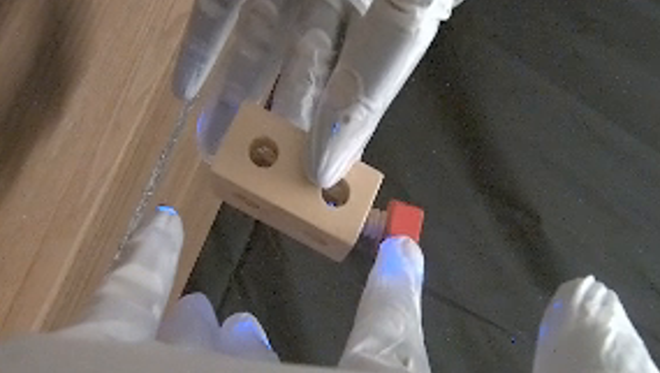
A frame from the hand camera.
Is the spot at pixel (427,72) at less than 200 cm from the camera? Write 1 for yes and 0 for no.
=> 1
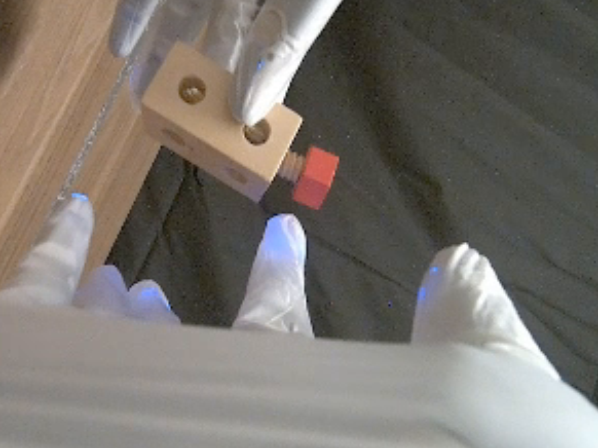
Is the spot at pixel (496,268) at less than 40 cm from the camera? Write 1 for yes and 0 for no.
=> 0
